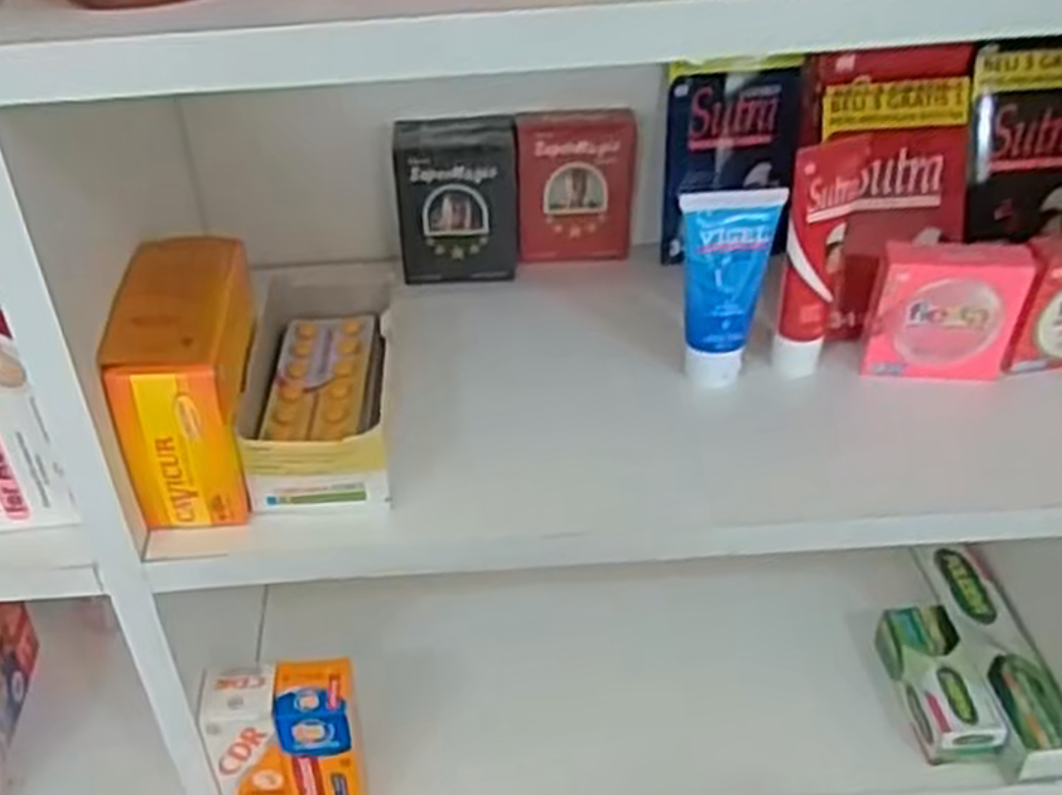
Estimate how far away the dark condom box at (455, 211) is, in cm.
62.2
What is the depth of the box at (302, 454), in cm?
53.2
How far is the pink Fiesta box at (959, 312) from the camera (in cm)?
53.2
